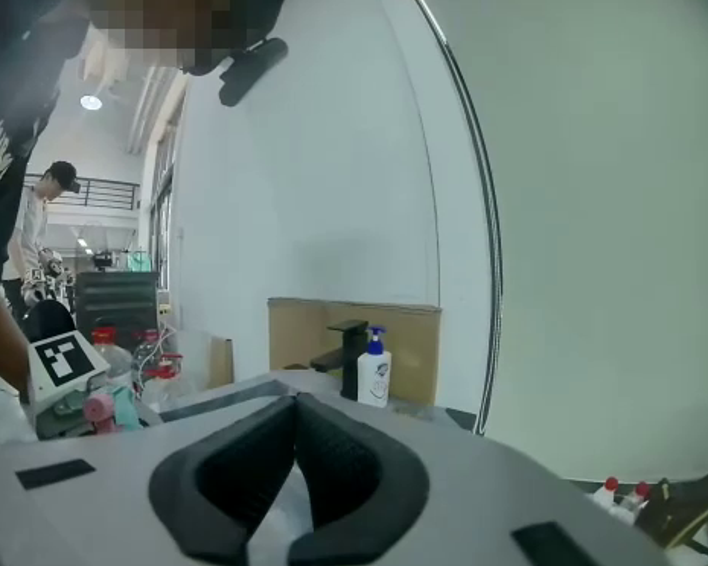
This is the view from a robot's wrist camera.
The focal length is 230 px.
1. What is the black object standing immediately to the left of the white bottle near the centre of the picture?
A black faucet
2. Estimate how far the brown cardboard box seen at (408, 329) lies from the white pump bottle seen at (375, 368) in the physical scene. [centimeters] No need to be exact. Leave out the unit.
13
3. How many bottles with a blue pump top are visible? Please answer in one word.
One
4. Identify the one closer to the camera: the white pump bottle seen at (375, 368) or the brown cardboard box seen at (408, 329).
white pump bottle
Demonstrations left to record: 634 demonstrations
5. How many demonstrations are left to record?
There are 634 demonstrations left to record.
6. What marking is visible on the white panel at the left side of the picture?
The panel bears a black and white square fiducial marker.
